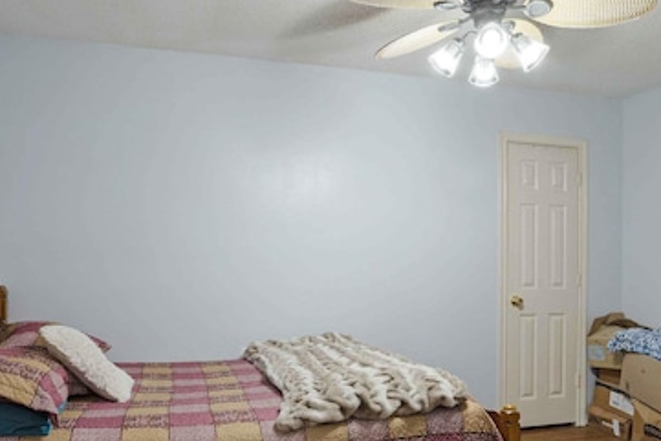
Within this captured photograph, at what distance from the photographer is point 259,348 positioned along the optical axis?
128 inches

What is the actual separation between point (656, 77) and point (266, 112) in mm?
2848

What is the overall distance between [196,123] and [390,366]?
2.12 m

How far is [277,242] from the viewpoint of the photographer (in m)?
3.78

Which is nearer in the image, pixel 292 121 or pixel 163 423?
pixel 163 423

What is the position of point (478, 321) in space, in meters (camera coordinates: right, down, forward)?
(1.13, 0.78, 4.19)

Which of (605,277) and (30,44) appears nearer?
(30,44)

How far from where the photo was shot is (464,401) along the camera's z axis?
220 centimetres

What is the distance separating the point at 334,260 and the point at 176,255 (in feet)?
3.54

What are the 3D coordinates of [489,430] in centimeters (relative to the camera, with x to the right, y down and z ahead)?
(64, 85, 215)

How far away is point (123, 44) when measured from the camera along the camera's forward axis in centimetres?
356

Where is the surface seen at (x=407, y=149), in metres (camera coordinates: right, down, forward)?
(0.56, -0.50, 4.15)

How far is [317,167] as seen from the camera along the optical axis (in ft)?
12.8

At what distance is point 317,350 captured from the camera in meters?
3.01

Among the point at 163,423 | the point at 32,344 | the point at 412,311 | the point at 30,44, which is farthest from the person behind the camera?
the point at 412,311

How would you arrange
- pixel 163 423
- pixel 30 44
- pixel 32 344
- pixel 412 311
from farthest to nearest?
pixel 412 311 > pixel 30 44 > pixel 32 344 > pixel 163 423

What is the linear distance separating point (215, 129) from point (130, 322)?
1.37 meters

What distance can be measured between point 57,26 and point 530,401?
4.12 m

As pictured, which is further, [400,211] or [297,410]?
[400,211]

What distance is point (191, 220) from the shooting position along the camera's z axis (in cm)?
361

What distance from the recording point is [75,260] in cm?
339

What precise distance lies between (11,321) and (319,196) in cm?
211

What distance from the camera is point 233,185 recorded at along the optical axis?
3714 millimetres
